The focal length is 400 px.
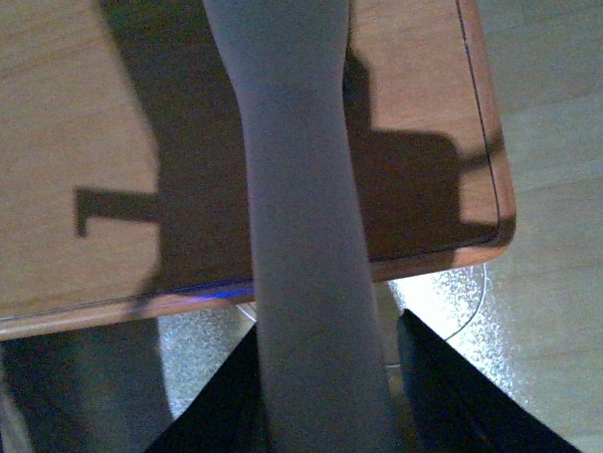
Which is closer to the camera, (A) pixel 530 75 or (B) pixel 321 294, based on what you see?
(B) pixel 321 294

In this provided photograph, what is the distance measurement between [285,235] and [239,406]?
32 millimetres

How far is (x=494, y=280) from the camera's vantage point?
615 millimetres

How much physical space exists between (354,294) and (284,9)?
0.067 metres

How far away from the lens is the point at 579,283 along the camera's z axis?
59.5 cm

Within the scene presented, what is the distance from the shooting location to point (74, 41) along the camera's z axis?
0.162 metres

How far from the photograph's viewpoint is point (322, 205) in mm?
80

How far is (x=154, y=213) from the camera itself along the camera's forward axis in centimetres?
15.7

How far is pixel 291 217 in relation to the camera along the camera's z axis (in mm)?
79

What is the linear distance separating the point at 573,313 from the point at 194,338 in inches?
24.45

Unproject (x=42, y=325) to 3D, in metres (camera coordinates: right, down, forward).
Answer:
(-0.110, 0.042, 0.166)

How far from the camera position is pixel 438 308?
0.627 meters

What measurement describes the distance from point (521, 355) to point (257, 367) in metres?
0.658

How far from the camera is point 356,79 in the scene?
0.143 m

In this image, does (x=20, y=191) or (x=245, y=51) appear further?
(x=20, y=191)

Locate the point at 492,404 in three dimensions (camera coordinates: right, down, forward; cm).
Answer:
(3.3, 3.1, 6.7)

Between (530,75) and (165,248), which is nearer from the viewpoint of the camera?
(165,248)

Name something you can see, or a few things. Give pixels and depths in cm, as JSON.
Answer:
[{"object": "pale handle", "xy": [302, 240], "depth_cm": 7.9}]
